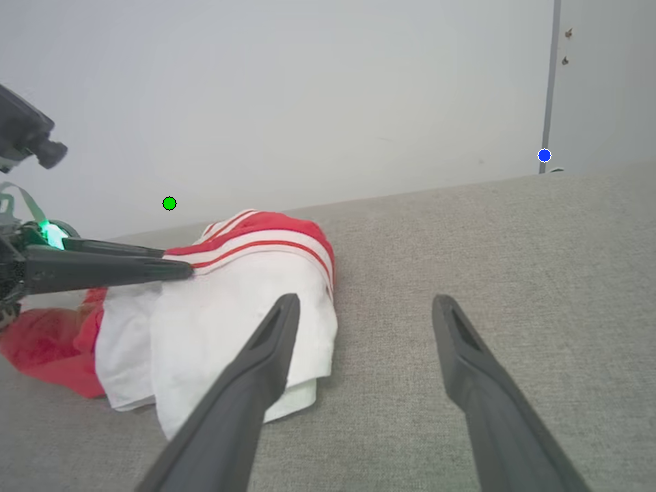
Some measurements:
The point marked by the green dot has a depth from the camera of 27.7 in.
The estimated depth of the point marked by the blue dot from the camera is 21.6 in.
